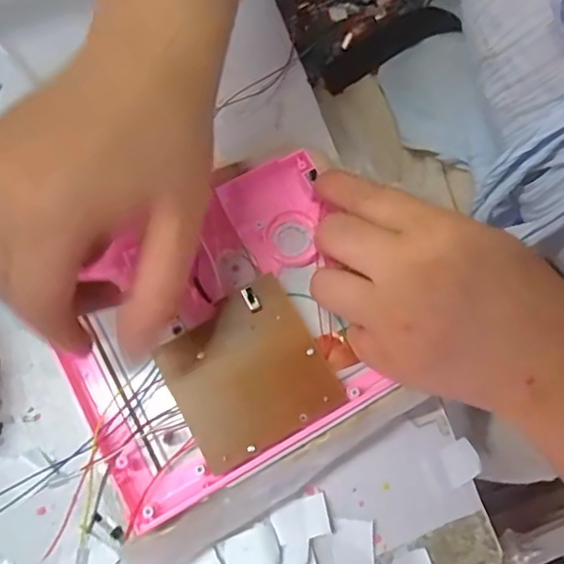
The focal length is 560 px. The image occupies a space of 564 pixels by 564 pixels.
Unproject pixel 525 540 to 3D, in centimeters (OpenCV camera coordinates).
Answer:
(23.6, 25.1, 54.4)

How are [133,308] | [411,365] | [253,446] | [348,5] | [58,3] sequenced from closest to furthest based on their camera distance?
1. [133,308]
2. [411,365]
3. [253,446]
4. [58,3]
5. [348,5]

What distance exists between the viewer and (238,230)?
0.988 ft

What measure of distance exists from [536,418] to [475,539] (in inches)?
4.11

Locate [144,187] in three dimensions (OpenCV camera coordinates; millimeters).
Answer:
(-49, -34, 201)

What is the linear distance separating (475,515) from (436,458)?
1.36 inches

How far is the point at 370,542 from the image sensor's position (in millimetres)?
292

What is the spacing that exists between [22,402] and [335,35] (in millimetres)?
632

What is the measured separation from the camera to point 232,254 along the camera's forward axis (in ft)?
0.98

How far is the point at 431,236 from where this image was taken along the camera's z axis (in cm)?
23.8

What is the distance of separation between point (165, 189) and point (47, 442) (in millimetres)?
178

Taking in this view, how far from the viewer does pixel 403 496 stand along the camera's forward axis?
297mm

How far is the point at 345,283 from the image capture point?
9.91 inches

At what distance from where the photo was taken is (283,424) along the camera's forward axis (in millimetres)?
268

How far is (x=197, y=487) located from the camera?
0.26m

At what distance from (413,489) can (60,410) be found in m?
0.20

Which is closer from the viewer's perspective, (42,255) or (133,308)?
(42,255)

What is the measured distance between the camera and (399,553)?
29.1 centimetres

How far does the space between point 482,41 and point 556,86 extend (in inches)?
1.86

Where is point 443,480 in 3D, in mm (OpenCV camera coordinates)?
(86, 106, 298)

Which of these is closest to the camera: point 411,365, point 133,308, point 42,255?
point 42,255

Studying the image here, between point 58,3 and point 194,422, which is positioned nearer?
point 194,422
